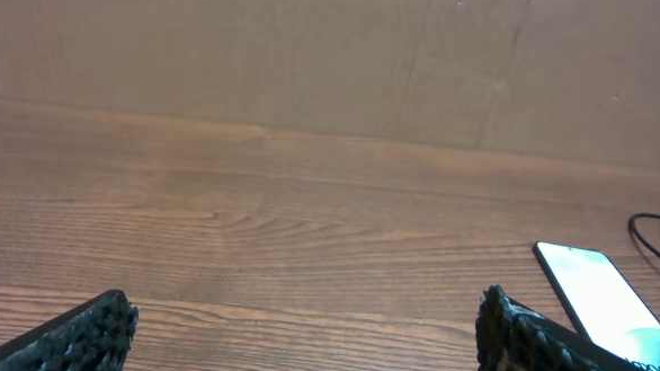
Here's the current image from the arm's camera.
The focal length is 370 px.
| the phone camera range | 31.7 cm |
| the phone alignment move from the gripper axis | right by 26.6 cm; down by 17.6 cm |
